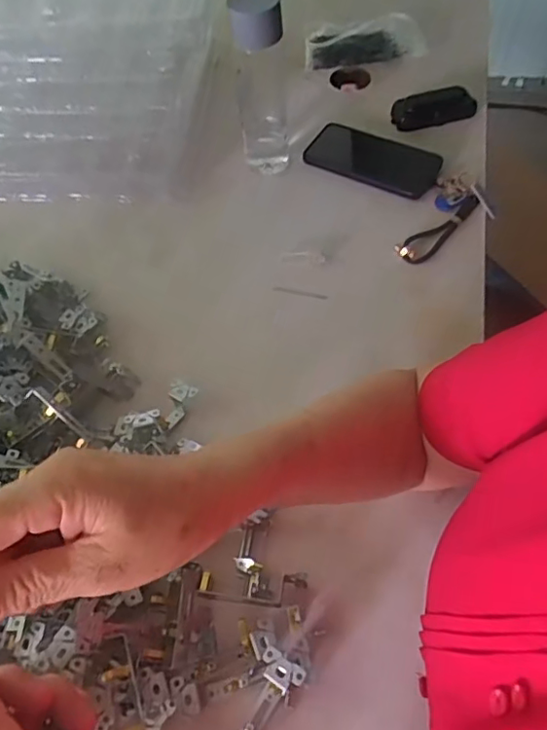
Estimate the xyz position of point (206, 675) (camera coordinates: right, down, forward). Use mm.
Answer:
(-51, 239, 427)

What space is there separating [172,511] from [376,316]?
0.417 meters

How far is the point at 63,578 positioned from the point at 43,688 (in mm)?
77

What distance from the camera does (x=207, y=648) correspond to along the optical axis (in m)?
0.434

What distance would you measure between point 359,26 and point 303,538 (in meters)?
0.800

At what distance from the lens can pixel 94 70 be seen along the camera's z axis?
59.1 cm

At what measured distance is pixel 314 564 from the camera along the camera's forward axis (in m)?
0.465

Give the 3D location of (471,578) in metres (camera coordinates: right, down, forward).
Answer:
(0.108, 0.117, 0.304)

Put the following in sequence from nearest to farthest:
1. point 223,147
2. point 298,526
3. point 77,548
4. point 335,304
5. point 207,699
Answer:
point 77,548
point 207,699
point 298,526
point 335,304
point 223,147

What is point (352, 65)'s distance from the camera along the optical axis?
0.845 metres

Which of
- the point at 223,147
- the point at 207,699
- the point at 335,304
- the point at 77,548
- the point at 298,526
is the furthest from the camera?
the point at 223,147

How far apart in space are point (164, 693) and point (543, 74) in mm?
2277

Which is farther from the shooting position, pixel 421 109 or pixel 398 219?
pixel 421 109

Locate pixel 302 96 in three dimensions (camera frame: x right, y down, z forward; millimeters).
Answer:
(41, -387, 802)

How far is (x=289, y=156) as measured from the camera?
0.744 m

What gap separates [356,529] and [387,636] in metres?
0.084

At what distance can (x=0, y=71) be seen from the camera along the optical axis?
1.948 ft

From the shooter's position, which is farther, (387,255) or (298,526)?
(387,255)

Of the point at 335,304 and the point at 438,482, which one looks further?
the point at 335,304

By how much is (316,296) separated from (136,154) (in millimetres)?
295

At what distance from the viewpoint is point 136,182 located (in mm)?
706

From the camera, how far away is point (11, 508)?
0.804 feet

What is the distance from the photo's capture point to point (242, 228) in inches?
28.07
